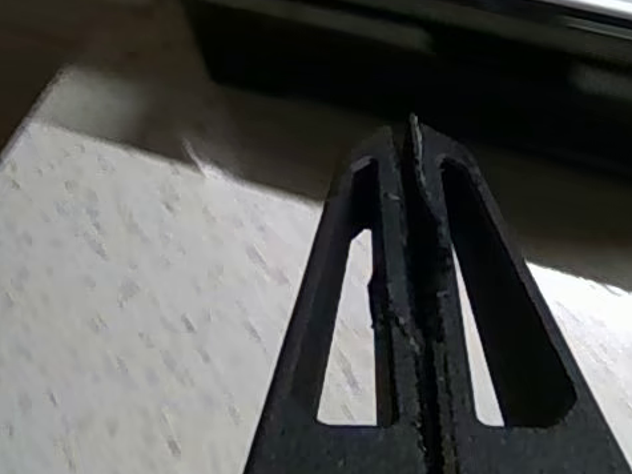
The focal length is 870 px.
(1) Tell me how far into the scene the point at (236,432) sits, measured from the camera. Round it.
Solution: Approx. 25 cm.
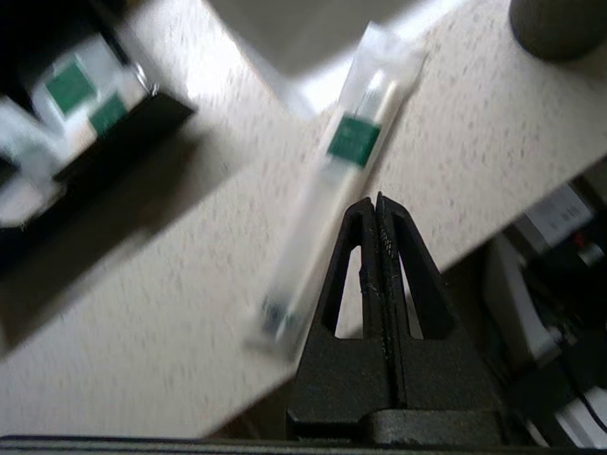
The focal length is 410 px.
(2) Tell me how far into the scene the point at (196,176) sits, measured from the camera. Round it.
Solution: Approx. 29 cm.
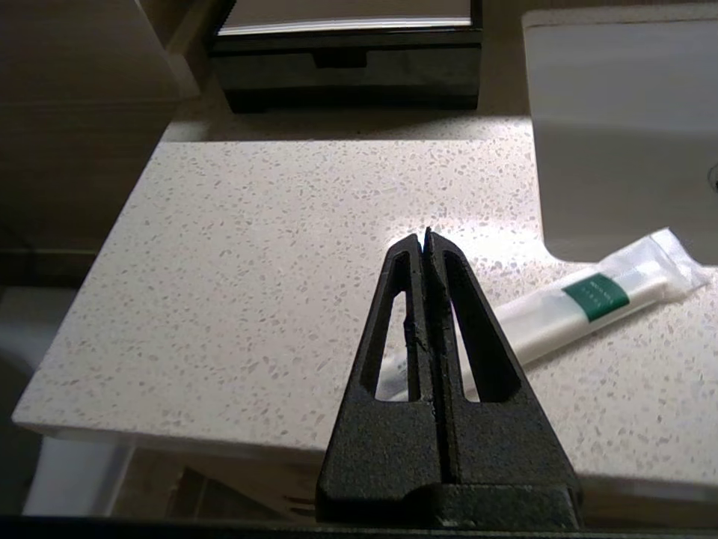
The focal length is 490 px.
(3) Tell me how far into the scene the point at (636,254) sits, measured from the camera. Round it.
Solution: Approx. 29 cm.
